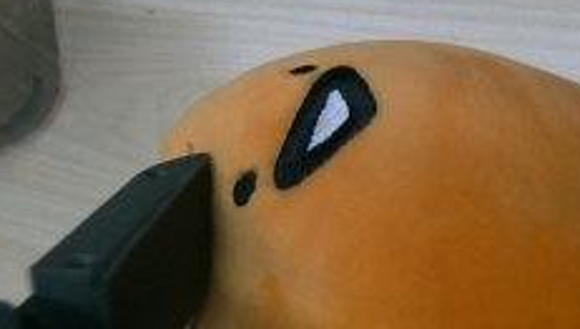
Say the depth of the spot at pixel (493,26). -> ~19.8 centimetres.
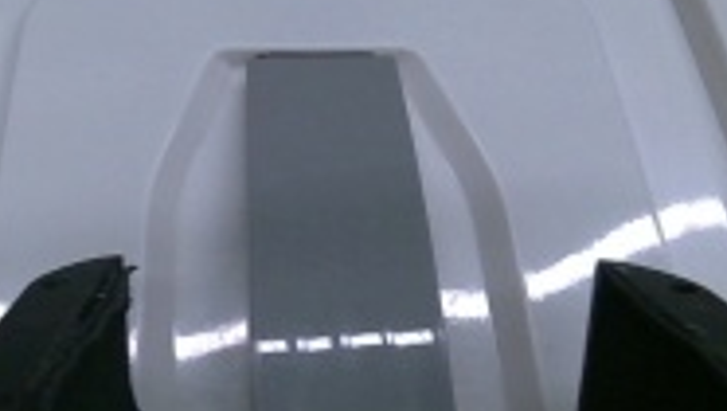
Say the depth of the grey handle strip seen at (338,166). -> ~12.7 centimetres.
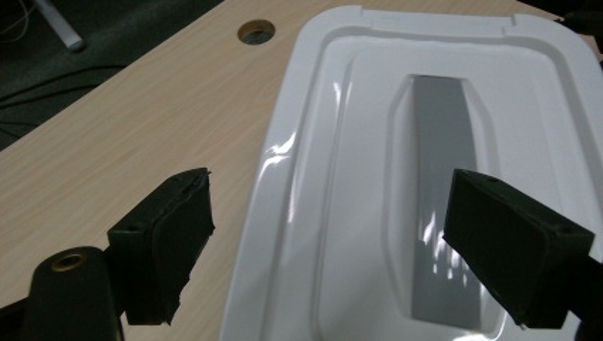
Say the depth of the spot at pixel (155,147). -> ~32.6 centimetres.
